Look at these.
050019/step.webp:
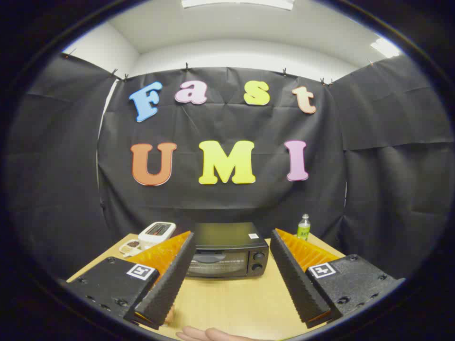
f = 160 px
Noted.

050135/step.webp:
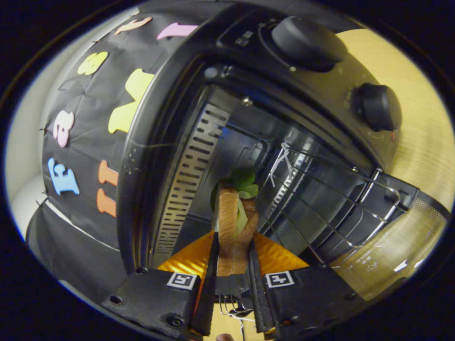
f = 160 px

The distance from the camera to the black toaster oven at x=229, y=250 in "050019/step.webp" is 16 inches.
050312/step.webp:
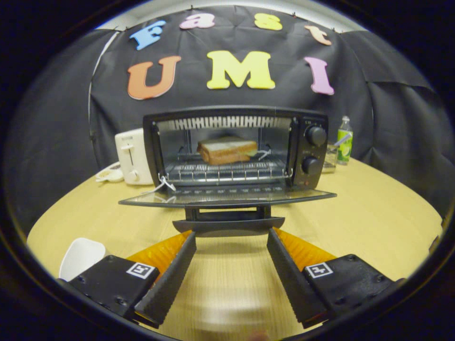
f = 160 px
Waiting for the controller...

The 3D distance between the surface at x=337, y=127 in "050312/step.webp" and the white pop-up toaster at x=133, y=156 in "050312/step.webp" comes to 38 inches.
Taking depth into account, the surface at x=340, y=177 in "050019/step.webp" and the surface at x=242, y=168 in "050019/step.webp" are 29 inches apart.
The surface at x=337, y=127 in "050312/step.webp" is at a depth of 27 inches.
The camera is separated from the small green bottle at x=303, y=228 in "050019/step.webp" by 24 inches.
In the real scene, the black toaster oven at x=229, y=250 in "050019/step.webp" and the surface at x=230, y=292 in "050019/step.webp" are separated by 8 inches, point to point.
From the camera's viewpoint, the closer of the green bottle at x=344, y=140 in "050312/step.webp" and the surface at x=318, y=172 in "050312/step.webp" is the surface at x=318, y=172 in "050312/step.webp".
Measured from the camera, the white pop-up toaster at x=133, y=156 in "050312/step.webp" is 13 inches away.
